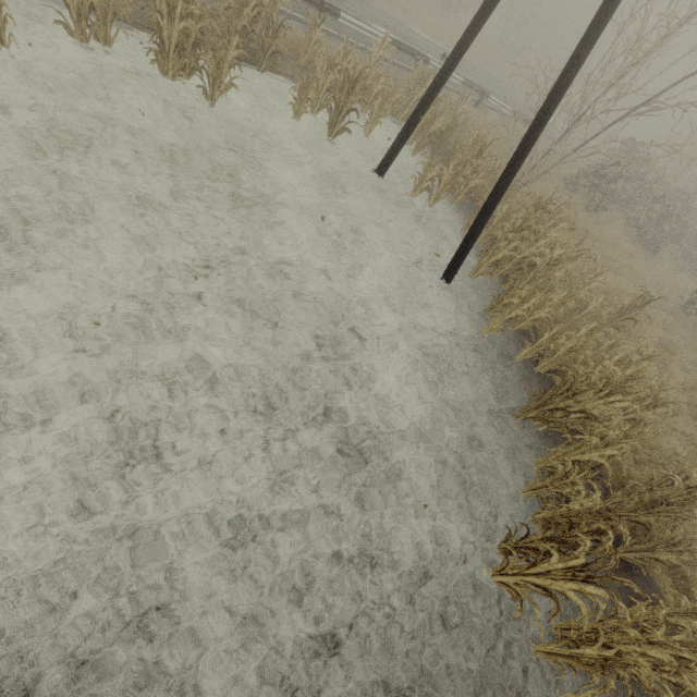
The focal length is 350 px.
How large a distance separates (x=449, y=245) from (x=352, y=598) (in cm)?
844

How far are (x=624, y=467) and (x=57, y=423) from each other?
32.5 ft

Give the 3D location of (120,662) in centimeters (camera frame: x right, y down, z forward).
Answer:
(-199, 274, 304)

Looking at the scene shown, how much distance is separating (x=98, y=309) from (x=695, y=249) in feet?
94.9

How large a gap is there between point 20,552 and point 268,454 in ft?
7.90

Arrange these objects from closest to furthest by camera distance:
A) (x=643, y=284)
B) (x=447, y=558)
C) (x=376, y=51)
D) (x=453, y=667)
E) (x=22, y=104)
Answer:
(x=453, y=667) < (x=447, y=558) < (x=22, y=104) < (x=376, y=51) < (x=643, y=284)

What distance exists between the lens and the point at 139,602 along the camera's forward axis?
10.8 ft

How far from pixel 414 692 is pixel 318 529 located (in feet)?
6.45

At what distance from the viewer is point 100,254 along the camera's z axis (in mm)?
4977

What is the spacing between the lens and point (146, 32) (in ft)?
26.5

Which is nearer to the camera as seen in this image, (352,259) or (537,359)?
(352,259)

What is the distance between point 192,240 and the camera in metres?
5.83

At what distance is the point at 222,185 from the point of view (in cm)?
686

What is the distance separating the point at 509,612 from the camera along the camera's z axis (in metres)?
4.83

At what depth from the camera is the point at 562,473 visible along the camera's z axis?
17.8 ft

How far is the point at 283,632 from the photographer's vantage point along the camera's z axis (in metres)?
3.64

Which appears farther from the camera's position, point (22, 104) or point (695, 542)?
point (695, 542)

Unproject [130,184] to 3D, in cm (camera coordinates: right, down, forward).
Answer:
(-367, -276, 586)

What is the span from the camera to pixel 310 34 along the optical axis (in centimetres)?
1001

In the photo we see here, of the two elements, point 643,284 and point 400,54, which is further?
point 400,54

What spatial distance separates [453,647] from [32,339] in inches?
246

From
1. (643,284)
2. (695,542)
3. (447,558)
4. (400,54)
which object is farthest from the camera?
(400,54)

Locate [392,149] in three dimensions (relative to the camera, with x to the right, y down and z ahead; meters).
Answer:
(1.15, -5.20, 9.11)
